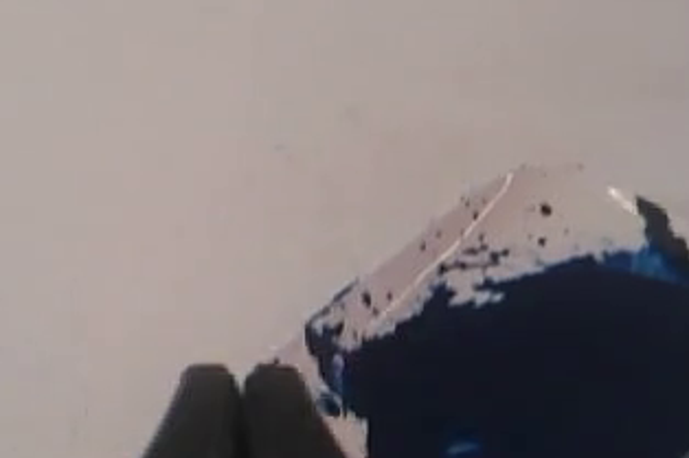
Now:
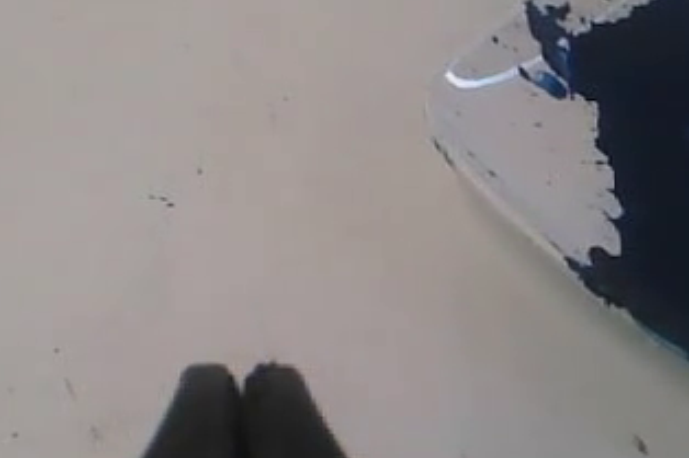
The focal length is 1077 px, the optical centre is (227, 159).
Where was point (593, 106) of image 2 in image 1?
[363, 424]
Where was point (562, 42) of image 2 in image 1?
[337, 359]
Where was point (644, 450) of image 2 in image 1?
out of view
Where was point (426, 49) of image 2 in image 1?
[221, 357]
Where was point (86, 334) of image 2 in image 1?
out of view
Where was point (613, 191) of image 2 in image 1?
out of view
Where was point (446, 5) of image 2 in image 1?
[240, 310]
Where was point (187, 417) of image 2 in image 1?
on the gripper
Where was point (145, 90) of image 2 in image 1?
out of view
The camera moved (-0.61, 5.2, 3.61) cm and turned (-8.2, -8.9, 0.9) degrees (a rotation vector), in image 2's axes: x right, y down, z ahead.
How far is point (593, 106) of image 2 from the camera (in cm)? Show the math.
Same point in image 1: (363, 424)
Lens distortion: small
Without the rotation = (363, 424) rotated by (8.2, 8.9, -0.9) degrees = (535, 267)
Shift in y = 267 - 106 = 161 px
Pixels from centre = 267 - 159 = 108 px
Depth = (focal length * move down - pixels from centre * move ahead) / shift = (1077 * 5.2 - 108 * 3.61) / 161 = (5600.4 - 389.88) / 161 = 5210.52 / 161 = 32.4 cm
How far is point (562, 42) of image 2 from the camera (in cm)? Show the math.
Same point in image 1: (337, 359)
Lens distortion: small
Without the rotation = (337, 359) rotated by (8.2, 8.9, -0.9) degrees = (509, 203)
Shift in y = 203 - 42 = 161 px
Pixels from centre = 203 - 159 = 44 px
Depth = (focal length * move down - pixels from centre * move ahead) / shift = (1077 * 5.2 - 44 * 3.61) / 161 = (5600.4 - 158.84) / 161 = 5441.56 / 161 = 33.8 cm
